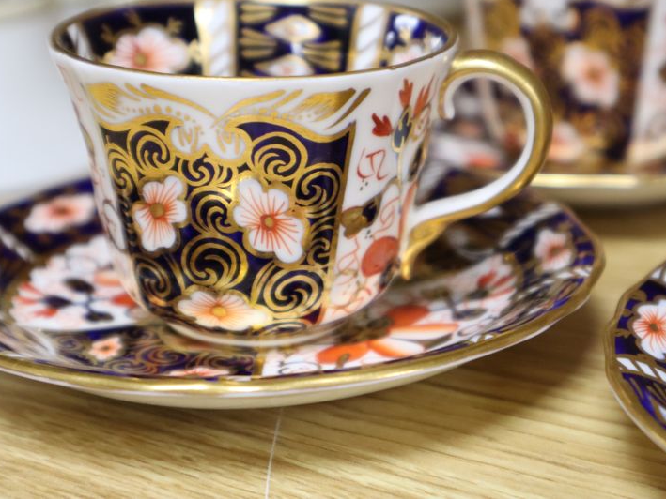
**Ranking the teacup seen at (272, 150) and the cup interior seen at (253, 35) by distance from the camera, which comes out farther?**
the cup interior

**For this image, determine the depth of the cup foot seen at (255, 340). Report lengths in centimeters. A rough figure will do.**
32cm

